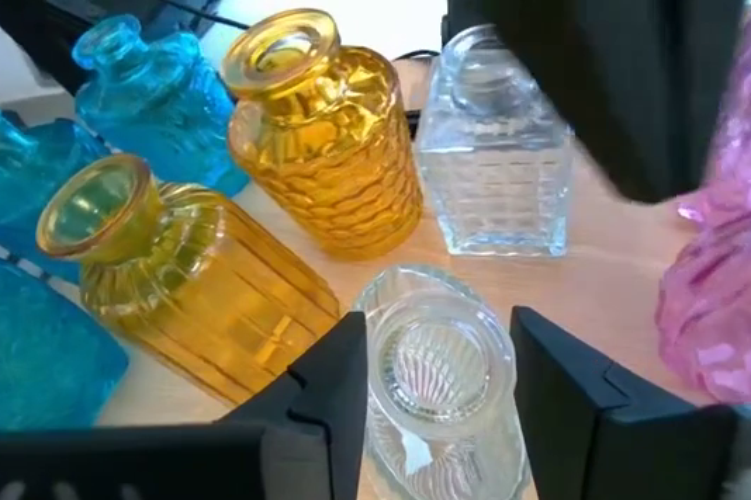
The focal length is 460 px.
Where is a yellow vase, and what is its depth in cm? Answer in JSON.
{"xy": [197, 288], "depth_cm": 14.3}
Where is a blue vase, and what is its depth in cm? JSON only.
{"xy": [153, 103], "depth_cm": 21.6}
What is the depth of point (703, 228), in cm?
18.3
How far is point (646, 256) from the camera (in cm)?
18.7
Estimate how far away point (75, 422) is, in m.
0.219
